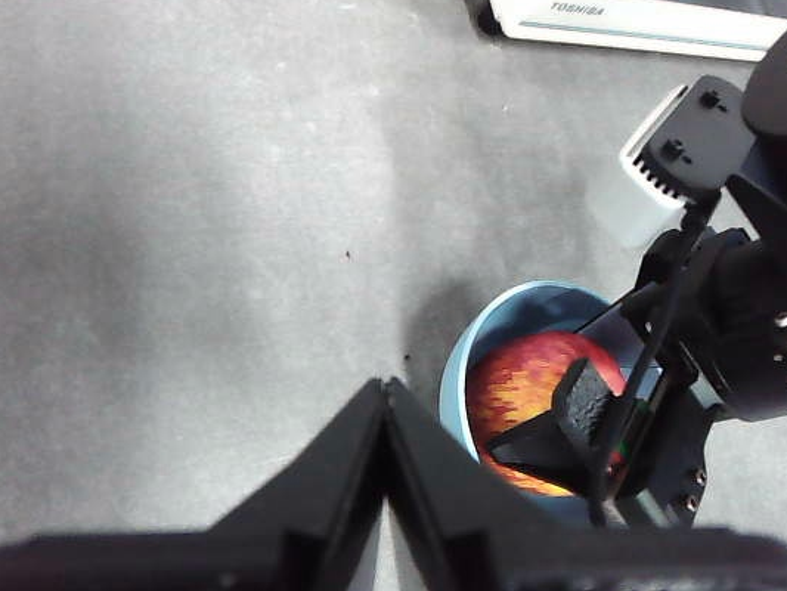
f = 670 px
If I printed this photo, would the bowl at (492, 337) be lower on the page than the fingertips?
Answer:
no
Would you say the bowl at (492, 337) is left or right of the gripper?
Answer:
right
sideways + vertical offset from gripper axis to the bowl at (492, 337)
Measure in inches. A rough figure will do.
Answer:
right: 2 in / down: 3 in
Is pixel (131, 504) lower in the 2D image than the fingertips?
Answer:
yes
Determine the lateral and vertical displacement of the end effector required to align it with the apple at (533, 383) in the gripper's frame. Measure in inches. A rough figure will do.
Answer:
right: 3 in / down: 3 in
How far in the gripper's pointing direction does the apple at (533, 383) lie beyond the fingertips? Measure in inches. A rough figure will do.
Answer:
6 in
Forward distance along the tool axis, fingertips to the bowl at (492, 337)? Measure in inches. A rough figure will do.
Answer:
7 in
